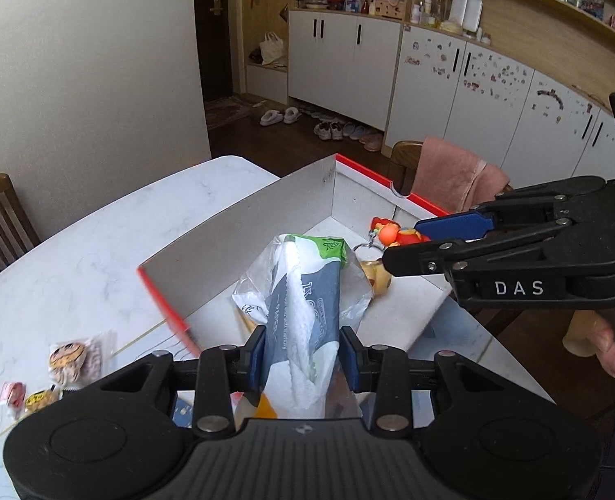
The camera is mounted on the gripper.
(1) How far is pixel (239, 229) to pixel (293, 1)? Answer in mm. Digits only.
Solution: 2460
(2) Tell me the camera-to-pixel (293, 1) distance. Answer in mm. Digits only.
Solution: 1833
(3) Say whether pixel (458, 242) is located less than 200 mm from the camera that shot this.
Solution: Yes
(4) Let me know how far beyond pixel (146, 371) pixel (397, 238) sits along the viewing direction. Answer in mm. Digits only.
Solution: 100
